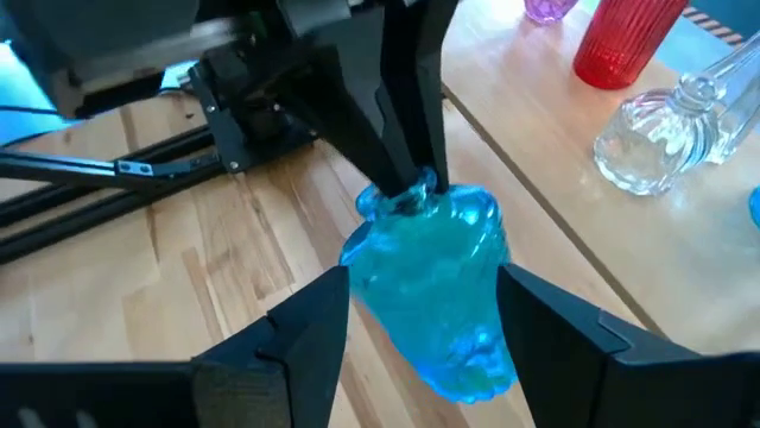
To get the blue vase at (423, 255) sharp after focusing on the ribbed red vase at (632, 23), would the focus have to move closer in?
yes
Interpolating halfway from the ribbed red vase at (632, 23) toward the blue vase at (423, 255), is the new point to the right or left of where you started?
left
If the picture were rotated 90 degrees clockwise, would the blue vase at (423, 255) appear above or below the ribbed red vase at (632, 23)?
above
